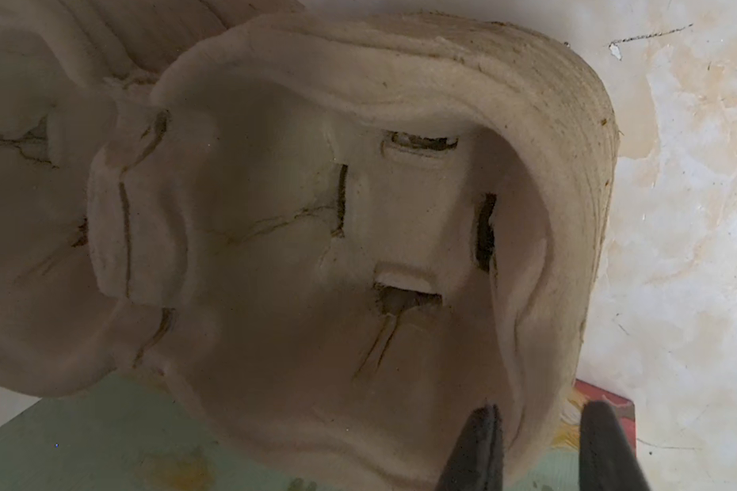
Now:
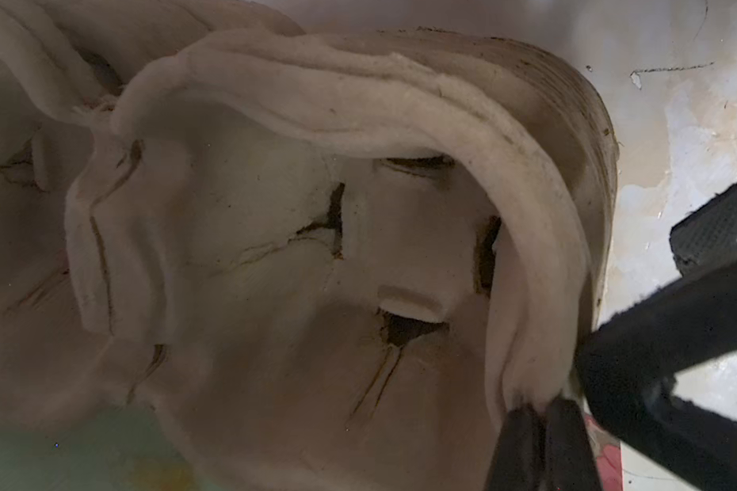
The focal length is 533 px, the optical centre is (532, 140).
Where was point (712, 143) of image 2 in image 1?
[699, 107]
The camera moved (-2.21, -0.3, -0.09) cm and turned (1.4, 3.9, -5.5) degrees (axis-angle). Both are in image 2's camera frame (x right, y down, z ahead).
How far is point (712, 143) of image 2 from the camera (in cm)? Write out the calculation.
In image 1: (699, 107)
Lens distortion: small
With the camera's turn undone = (699, 107) rotated by (-1.4, -3.9, 5.5) degrees = (662, 135)
Shift in x = 662 - 712 = -50 px
Pixels from centre = 662 - 532 = 130 px
Depth = (focal length * move right - pixels from centre * move ahead) / shift = (533 * (-2.21) - 130 * (-0.09)) / (-50) = (-1177.93 - (-11.7)) / (-50) = -1166.23 / (-50) = 23.3 cm
